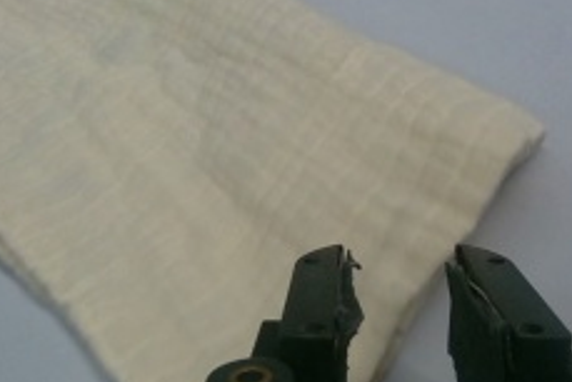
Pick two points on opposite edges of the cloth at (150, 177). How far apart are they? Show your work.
True size ≈ 14.3 cm
Edges: (33, 291), (319, 15)
Size in pixels = sqrt((319 - 33)^2 + (291 - 15)^2) = 397 px
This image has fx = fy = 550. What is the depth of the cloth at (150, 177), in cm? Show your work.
Depth = focal length * true size / size in pixels = 550 * 14.3 / 397 = 19.8 cm
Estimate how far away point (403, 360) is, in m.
0.147
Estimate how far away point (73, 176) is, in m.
0.186
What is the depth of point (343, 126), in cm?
18.1
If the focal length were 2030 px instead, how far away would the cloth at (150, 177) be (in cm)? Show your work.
Depth = focal length * true size / size in pixels = 2030 * 14.3 / 397 = 73.1 cm
